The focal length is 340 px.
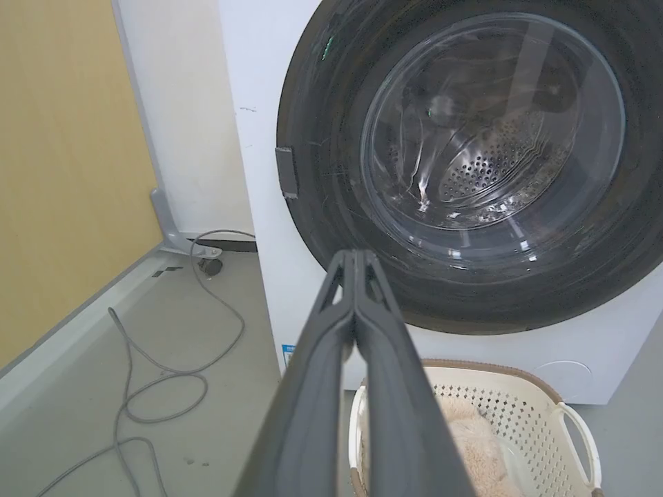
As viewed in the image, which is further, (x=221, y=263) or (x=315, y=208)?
(x=221, y=263)

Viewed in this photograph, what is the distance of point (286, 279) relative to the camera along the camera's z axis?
529mm

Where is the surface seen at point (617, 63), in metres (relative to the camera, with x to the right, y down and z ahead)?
(0.285, -0.186, 0.299)

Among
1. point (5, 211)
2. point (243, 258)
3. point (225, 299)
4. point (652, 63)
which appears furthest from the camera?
point (243, 258)

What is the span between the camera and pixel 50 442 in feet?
2.126

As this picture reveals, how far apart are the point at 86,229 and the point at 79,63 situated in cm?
37.9

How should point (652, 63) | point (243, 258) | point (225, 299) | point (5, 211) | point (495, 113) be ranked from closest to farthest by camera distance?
point (652, 63) < point (495, 113) < point (5, 211) < point (225, 299) < point (243, 258)

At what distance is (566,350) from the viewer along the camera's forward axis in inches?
20.10

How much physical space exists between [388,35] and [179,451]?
71.4cm

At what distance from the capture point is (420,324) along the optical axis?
481mm

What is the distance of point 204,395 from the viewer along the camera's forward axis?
71.0cm

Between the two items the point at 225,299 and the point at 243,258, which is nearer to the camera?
the point at 225,299

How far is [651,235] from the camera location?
1.162ft

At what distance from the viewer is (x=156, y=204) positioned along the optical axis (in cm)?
107.5

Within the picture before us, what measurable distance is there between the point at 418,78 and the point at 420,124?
5.8 centimetres

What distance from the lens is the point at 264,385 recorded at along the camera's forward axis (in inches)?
28.25

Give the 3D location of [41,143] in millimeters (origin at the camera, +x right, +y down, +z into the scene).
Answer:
(-597, -216, 724)

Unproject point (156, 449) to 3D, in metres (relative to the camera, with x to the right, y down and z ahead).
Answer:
(-0.308, 0.355, 0.622)

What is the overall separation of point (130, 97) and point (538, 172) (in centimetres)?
100.0

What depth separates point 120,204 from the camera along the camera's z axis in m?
0.950

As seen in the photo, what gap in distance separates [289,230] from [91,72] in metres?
0.713

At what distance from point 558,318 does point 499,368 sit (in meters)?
0.130

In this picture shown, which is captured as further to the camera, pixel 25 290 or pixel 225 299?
pixel 225 299
